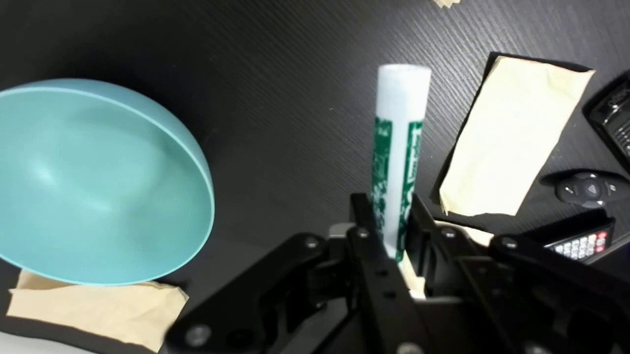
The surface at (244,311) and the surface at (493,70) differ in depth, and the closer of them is the surface at (244,311).
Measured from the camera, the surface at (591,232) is 41.2 cm away.
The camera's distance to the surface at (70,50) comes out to 25.3 cm.
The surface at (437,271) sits 11.9 cm from the camera.
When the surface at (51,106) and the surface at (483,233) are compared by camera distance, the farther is the surface at (483,233).
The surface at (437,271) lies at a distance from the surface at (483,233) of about 34.4 cm.
